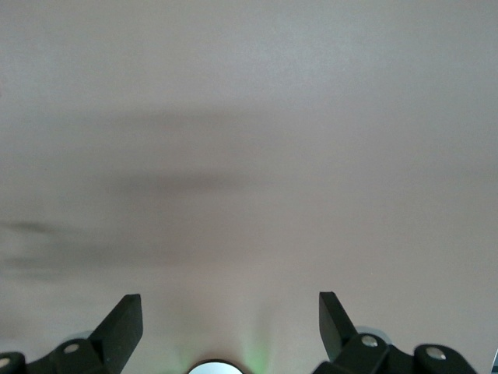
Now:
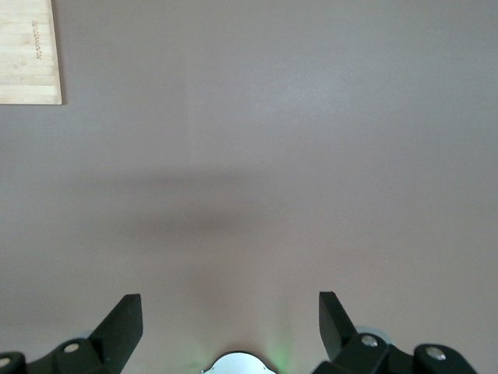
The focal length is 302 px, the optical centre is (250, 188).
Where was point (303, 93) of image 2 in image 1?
[288, 91]
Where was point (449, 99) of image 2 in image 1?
[454, 102]
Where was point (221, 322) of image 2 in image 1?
[196, 333]
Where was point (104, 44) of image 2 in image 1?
[40, 22]
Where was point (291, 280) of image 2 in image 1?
[270, 292]
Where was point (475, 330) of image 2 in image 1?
[455, 337]
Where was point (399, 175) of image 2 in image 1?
[391, 186]
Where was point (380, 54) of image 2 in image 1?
[379, 47]
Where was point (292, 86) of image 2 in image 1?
[274, 83]
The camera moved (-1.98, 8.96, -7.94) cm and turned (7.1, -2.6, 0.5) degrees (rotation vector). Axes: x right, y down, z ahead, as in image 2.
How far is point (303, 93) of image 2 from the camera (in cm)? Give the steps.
In image 1: (288, 91)
Lens distortion: small
Without the rotation = (288, 91) rotated by (-7.1, 2.6, -0.5) degrees = (300, 130)
Disparity in y = 130 − 93 = 37 px
Pixels from centre = 130 − 188 = -58 px
Depth = (focal length × move down − pixels from centre × move ahead) / disparity = (302 × 8.96 − (-58) × (-7.94)) / 37 = (2705.92 − 460.52) / 37 = 2245.4 / 37 = 60.7 cm
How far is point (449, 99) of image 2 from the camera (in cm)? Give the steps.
In image 1: (454, 102)
Lens distortion: small
Without the rotation = (454, 102) rotated by (-7.1, 2.6, -0.5) degrees = (468, 137)
Disparity in y = 137 − 99 = 38 px
Pixels from centre = 137 − 188 = -51 px
Depth = (focal length × move down − pixels from centre × move ahead) / disparity = (302 × 8.96 − (-51) × (-7.94)) / 38 = (2705.92 − 404.94) / 38 = 2300.98 / 38 = 60.6 cm
